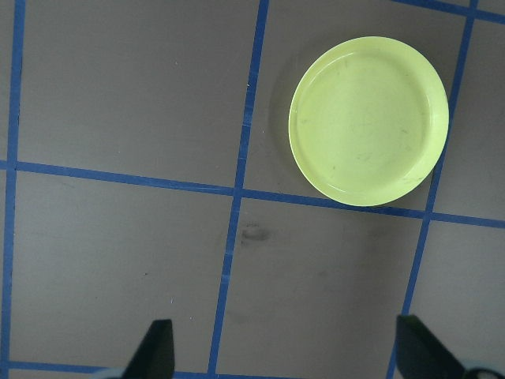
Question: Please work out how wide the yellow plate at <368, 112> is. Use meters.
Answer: ~0.183 m.

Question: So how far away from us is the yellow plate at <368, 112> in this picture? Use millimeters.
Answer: ~416 mm.

